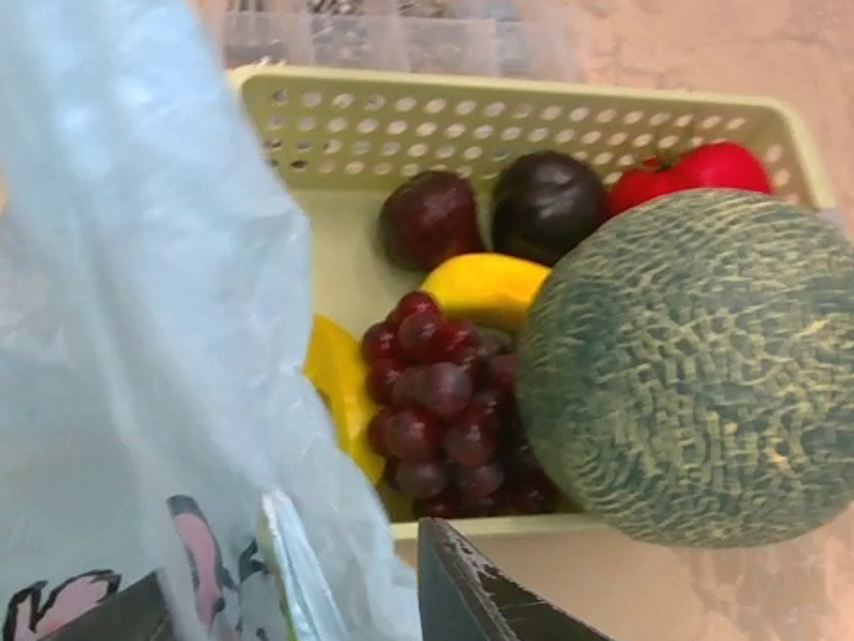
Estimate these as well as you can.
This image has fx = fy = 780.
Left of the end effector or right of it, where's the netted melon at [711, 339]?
Right
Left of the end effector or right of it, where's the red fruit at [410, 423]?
Right
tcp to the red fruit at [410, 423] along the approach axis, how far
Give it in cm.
11.5 cm
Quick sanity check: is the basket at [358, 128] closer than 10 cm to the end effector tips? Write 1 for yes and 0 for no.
0
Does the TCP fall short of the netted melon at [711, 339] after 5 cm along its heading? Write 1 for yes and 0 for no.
1
